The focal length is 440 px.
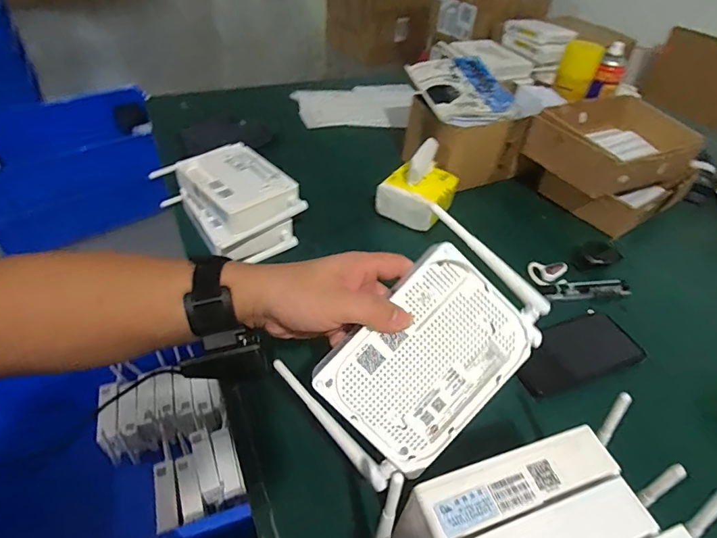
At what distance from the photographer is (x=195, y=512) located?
0.821 meters

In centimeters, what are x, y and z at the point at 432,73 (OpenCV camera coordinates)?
(12.8, -34.1, 76.6)

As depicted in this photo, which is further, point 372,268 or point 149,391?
point 149,391

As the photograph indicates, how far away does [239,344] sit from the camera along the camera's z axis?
0.345 meters

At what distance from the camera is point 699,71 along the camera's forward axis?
1803mm

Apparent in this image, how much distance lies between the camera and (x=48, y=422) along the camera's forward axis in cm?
92.8

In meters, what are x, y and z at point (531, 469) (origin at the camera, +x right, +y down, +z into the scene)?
(0.119, 0.138, 0.303)

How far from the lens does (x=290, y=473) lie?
1.329 ft

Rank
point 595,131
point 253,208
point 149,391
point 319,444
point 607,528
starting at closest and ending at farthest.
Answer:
1. point 607,528
2. point 319,444
3. point 253,208
4. point 595,131
5. point 149,391

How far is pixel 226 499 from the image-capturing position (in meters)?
0.841

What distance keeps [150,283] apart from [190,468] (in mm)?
691

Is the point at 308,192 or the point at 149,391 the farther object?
the point at 149,391

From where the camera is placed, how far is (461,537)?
27.0cm

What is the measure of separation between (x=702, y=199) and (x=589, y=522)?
729mm

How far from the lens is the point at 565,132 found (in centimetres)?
67.2

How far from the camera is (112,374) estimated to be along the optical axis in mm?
973

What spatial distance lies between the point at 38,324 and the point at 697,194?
96.4 centimetres

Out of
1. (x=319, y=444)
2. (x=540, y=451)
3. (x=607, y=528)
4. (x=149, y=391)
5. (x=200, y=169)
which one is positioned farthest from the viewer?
(x=149, y=391)

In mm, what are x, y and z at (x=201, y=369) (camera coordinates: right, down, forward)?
(-125, 80, 350)

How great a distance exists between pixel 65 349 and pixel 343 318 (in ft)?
0.672

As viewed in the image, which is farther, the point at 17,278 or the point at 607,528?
the point at 17,278

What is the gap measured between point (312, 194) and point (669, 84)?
76.95 inches

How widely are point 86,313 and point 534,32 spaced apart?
45.94 inches
